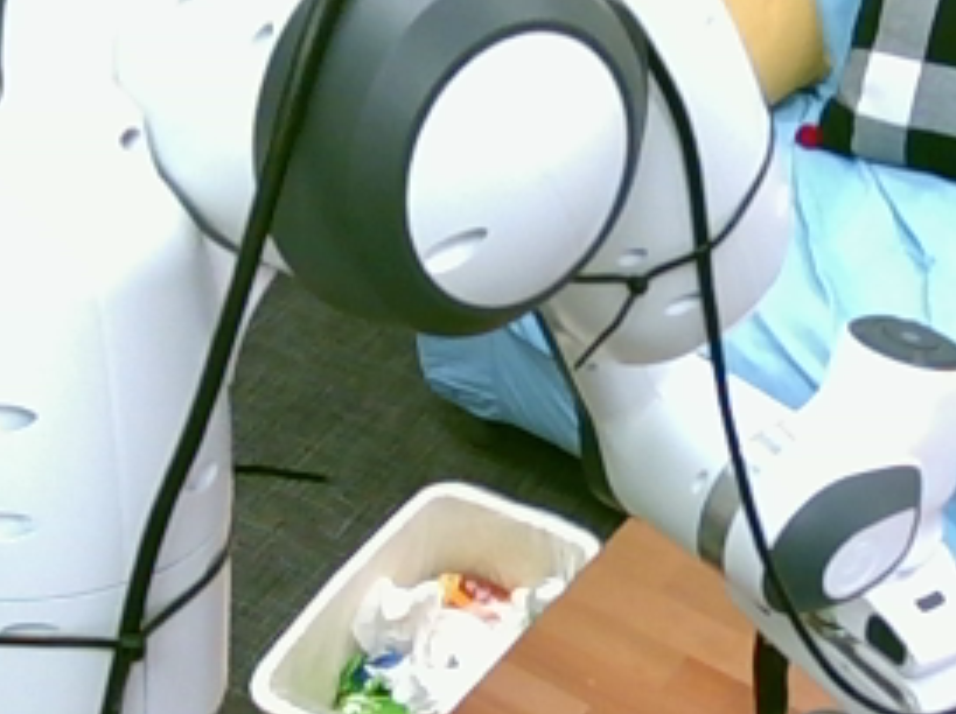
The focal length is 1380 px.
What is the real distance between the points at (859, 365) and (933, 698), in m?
0.201
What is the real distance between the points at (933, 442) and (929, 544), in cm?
7.9
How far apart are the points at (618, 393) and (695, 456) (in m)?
0.051
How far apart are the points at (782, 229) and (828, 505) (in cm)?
19.3
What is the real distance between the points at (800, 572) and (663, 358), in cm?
18.5
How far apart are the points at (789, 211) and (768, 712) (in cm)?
49.9
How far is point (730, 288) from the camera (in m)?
0.512
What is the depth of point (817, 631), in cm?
86.7
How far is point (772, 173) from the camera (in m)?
0.501
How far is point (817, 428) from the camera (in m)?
0.703
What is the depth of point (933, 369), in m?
0.713
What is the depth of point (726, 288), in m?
0.511
